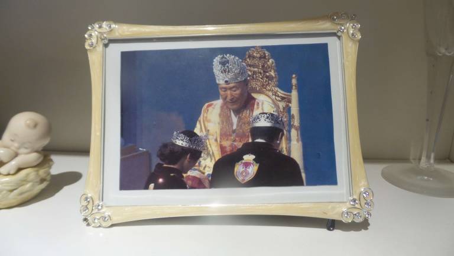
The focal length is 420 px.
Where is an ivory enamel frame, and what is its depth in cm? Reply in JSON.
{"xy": [207, 202], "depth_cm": 31.3}
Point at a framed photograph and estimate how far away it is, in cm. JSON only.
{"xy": [224, 121], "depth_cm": 32.7}
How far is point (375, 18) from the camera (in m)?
0.391
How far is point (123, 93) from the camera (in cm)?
32.5
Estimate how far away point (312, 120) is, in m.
0.322
